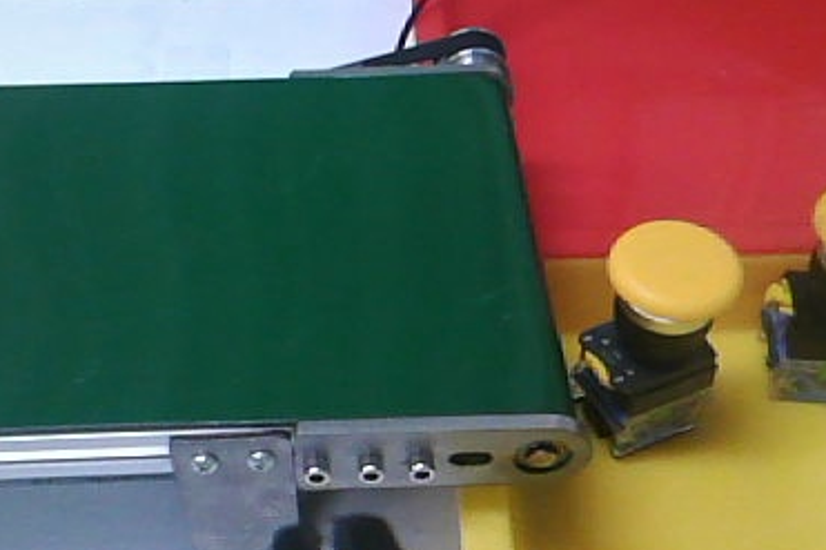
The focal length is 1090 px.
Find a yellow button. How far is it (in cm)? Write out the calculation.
Location: (673, 268)
Edge pixels: (608, 271), (742, 271)
Size in the image = 742 - 608 = 134 px
True size ≈ 3.7 cm
Depth = focal length * true size / size in the image = 1090 * 3.7 / 134 = 30.1 cm
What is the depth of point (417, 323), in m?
0.315
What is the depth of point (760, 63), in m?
0.502
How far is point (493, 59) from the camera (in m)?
0.396
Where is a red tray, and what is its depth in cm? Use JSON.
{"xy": [731, 45], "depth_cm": 51.1}
